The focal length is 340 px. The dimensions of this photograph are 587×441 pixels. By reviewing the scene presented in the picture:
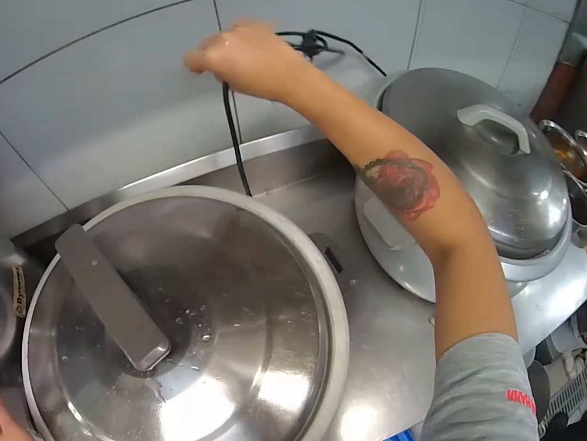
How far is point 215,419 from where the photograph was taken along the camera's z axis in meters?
0.276

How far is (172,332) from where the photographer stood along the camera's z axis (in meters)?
0.308

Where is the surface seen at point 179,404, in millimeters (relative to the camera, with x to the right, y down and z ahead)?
(-106, 178, 276)

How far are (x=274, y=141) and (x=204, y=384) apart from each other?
0.502 meters

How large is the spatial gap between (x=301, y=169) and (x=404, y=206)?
0.620 metres

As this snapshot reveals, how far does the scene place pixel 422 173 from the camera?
0.275 metres

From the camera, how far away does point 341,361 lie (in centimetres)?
34.8

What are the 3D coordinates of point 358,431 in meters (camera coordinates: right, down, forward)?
(0.201, 0.539, 0.748)

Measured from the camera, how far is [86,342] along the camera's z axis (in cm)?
30.2

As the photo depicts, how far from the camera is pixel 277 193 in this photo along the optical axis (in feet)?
2.613

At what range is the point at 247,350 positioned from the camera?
12.23 inches

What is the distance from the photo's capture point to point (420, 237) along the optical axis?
11.70 inches

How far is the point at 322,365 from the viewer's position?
0.331m

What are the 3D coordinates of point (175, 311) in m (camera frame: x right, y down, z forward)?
(-0.120, 0.093, 0.320)
